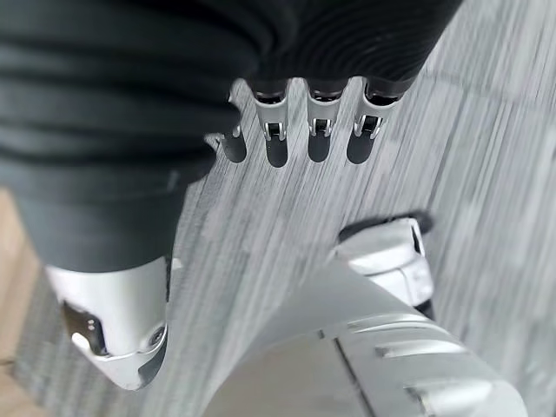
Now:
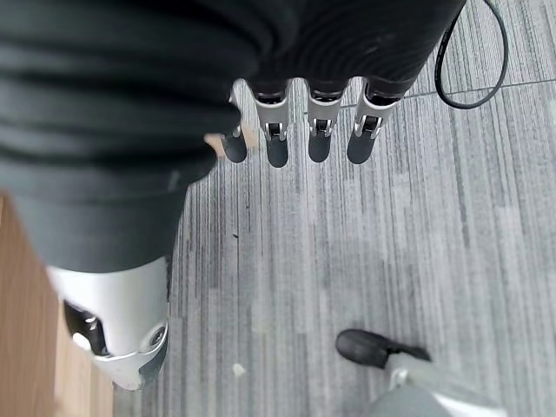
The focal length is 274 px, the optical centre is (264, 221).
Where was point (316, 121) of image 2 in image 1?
on the gripper
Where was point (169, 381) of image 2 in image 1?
hidden
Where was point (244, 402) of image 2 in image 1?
hidden
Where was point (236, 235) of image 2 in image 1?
hidden
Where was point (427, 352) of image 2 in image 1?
hidden
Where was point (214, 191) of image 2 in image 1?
hidden
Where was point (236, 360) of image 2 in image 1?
hidden
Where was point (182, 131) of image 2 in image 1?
on the gripper
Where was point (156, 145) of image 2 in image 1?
on the gripper
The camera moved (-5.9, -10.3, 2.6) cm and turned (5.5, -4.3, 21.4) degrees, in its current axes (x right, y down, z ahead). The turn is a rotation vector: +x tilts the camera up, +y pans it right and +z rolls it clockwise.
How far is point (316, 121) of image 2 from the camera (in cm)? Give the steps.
Same point in image 1: it moves with the camera, so can't triangulate
Depth ≈ 15.1 cm
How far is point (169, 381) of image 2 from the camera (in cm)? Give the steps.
Same point in image 1: hidden, so can't triangulate
Depth ≈ 65.7 cm
